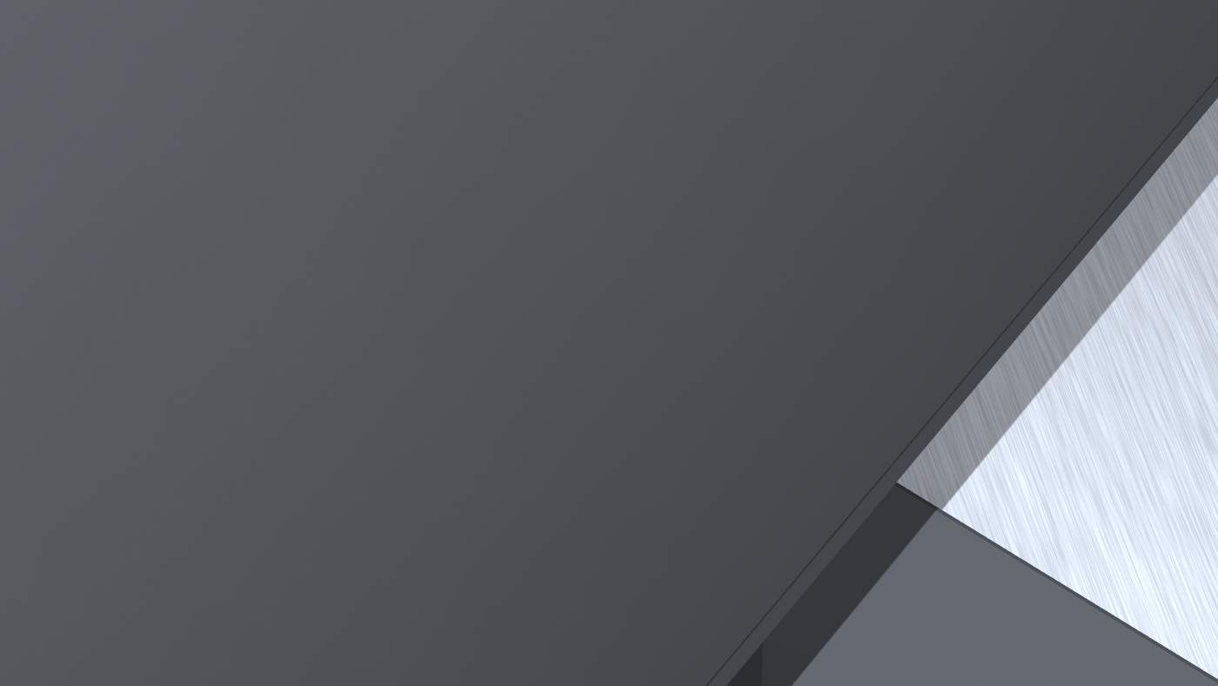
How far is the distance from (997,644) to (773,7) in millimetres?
285

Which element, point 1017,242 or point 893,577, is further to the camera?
point 893,577

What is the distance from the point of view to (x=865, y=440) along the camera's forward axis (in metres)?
0.546

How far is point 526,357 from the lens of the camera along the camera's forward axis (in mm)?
402

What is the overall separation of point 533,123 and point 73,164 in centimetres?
8.9

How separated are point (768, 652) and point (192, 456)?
34.1cm

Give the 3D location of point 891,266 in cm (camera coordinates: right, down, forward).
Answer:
(4.7, -1.3, 50.8)

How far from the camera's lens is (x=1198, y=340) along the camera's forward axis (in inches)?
28.44

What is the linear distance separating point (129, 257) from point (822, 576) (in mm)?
387

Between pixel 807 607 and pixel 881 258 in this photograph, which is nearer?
pixel 881 258

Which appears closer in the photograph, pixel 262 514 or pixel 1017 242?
pixel 262 514

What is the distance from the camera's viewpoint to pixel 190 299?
1.052 feet

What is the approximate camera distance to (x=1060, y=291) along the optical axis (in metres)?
0.732

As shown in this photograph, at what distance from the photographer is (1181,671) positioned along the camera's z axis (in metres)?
0.660

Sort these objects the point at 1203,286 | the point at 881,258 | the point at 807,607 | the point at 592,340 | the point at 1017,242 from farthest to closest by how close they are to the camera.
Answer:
1. the point at 1203,286
2. the point at 807,607
3. the point at 1017,242
4. the point at 881,258
5. the point at 592,340

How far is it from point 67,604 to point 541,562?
0.122 meters

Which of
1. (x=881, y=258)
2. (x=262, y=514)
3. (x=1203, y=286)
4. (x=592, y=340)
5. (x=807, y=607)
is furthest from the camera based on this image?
(x=1203, y=286)

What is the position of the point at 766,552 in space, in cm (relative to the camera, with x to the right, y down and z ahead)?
(2.8, 3.7, 53.2)

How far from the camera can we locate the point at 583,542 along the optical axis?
45.4 centimetres

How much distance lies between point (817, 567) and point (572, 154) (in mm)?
198

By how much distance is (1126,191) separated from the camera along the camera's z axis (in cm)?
60.8

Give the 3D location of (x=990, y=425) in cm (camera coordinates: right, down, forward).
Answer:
(8.9, 1.9, 71.0)

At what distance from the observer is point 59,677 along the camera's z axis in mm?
340
